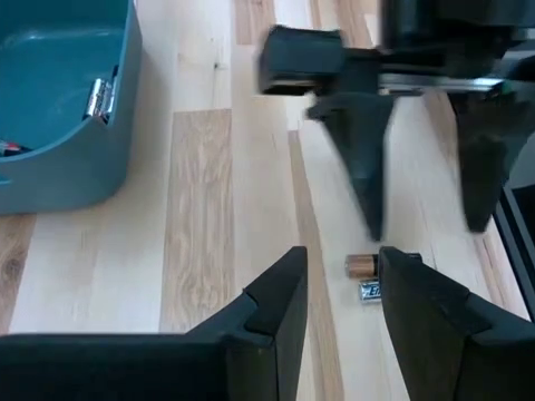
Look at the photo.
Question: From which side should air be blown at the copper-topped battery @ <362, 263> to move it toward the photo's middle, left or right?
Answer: right

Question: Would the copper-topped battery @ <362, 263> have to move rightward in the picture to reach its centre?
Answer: no

